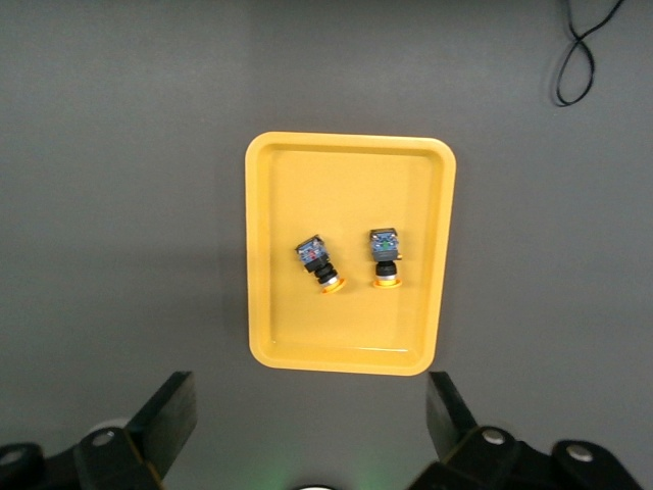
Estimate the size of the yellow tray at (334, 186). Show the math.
Real size ≈ 33.3 cm
Edges: (341, 370), (351, 134)
Size in pixels = √((351 − 341)² + (370 − 134)²) = 236 px
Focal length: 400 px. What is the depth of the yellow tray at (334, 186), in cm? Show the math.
Depth = focal length × real size ÷ size in pixels = 400 × 33.3 ÷ 236 = 56.4 cm
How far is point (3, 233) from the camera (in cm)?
57.9
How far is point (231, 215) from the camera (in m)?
0.553
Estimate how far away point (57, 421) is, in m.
0.663
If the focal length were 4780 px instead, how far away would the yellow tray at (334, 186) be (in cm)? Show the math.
Depth = focal length × real size ÷ size in pixels = 4780 × 33.3 ÷ 236 = 674.5 cm
